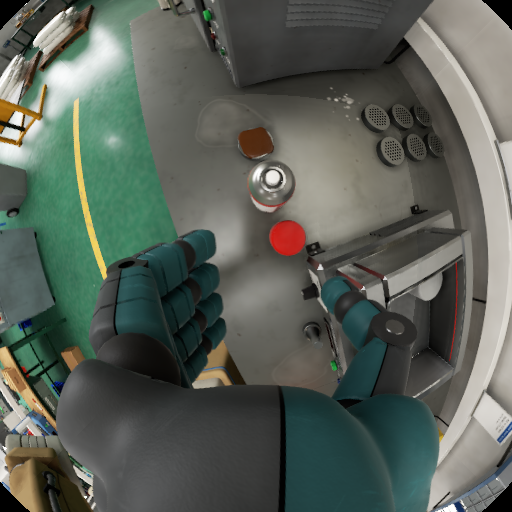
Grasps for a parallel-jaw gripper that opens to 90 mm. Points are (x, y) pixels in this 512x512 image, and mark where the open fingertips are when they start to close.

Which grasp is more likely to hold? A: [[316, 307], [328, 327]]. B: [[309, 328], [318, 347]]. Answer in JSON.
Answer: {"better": "B", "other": "misses"}

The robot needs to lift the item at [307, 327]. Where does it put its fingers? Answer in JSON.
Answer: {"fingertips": [[301, 343], [327, 328]]}

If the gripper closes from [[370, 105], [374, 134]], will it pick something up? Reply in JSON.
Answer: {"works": true}

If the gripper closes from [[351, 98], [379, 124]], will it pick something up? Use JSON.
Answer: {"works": false, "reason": "finger_hits_object"}

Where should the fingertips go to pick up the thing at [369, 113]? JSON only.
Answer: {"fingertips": [[360, 106], [386, 133]]}

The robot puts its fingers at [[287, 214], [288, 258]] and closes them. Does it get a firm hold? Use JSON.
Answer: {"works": false, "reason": "blocked"}

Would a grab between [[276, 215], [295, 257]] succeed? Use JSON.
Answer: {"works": false, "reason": "blocked"}

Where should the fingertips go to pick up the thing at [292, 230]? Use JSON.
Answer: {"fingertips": [[263, 242], [308, 231]]}

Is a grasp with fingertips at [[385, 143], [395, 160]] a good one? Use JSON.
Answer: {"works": false, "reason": "too_narrow"}

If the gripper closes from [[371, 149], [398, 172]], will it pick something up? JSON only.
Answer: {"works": false, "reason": "slips"}

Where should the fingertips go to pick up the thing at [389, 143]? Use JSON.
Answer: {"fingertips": [[379, 136], [398, 169]]}

